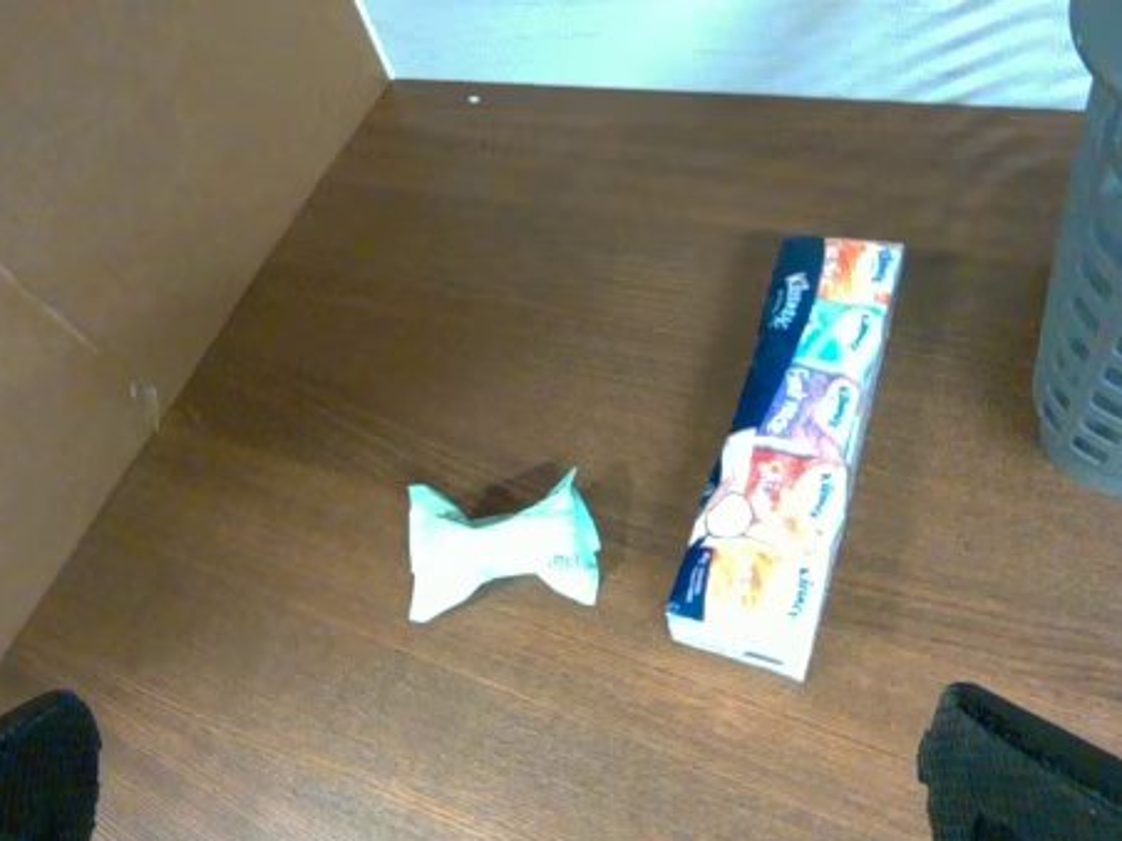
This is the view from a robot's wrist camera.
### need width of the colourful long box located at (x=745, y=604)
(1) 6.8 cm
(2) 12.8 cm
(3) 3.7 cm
(1) 6.8 cm

